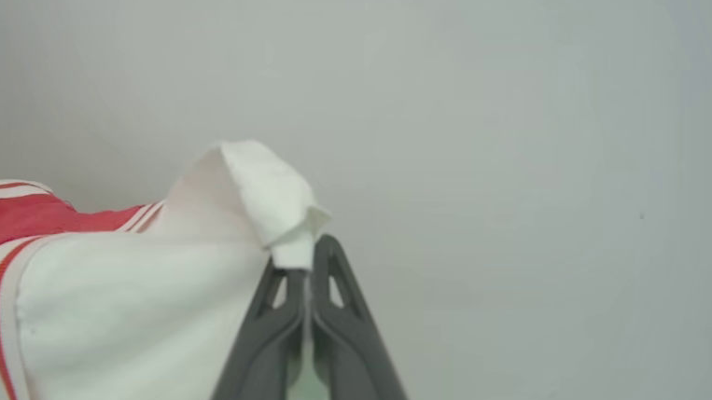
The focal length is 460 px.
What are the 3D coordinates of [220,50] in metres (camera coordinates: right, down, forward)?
(-0.099, -0.109, 0.327)

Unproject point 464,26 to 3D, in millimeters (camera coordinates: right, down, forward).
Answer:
(71, -116, 319)

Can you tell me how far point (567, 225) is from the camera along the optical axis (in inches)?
14.97

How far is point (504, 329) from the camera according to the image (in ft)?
1.41

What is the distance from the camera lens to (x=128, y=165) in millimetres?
373

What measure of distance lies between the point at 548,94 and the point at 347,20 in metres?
0.15

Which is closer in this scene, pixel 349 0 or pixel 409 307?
pixel 349 0

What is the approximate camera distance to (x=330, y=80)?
1.099ft

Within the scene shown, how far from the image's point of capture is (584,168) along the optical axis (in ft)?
1.18

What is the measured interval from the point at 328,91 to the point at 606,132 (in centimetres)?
20.2

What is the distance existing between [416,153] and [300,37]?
121 millimetres

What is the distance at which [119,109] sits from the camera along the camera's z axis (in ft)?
1.15

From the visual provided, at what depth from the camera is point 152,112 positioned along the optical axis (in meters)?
0.35

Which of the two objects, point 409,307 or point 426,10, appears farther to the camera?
point 409,307

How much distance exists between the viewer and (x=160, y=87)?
1.117ft

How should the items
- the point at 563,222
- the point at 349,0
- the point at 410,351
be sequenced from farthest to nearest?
the point at 410,351 > the point at 563,222 > the point at 349,0

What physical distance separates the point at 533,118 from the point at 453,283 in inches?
6.03

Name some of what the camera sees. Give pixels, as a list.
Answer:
- white sleeve (126, 337)
